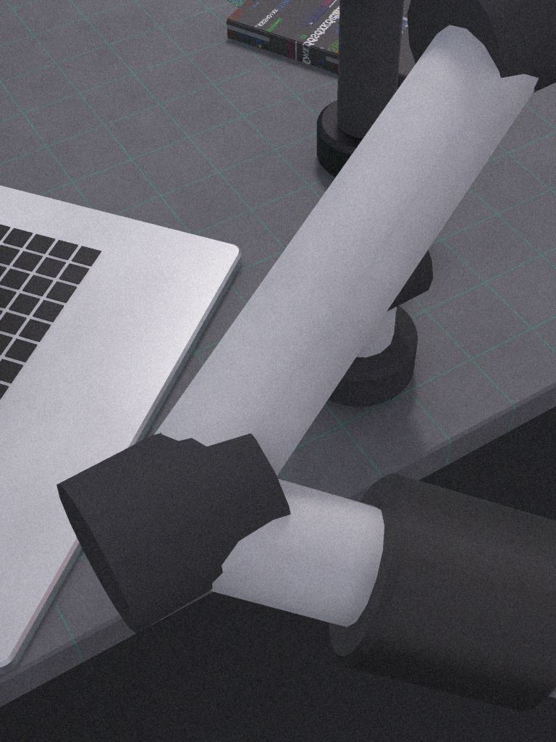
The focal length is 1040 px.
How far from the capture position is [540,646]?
35.2cm

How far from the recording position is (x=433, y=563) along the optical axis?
347 mm

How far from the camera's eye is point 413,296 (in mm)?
632

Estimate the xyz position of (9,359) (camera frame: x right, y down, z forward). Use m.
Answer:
(-0.179, -0.007, 0.697)

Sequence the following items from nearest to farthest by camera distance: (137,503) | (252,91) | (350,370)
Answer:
1. (137,503)
2. (350,370)
3. (252,91)

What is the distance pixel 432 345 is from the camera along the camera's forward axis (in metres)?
0.71

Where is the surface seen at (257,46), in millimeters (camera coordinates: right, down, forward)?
(-19, -291, 935)

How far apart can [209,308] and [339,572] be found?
15.45 inches

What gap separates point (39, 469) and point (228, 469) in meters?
0.32

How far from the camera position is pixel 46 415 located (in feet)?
2.19

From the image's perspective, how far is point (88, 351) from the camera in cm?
70.0

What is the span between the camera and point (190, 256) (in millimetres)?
755

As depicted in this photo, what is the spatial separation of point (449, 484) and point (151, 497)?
4.474 feet

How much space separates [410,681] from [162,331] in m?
0.39

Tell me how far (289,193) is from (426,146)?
1.441 ft

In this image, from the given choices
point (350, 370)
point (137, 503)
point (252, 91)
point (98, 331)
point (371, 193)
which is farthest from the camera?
point (252, 91)

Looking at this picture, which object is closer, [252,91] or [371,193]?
[371,193]

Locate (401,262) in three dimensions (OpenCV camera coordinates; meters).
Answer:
(0.045, -0.039, 0.377)

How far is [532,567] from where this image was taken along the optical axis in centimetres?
35.7

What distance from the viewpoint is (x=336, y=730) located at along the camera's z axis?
1415 mm

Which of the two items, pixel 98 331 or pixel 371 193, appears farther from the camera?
pixel 98 331

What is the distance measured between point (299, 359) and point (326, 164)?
485mm

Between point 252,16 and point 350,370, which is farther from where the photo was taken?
point 252,16
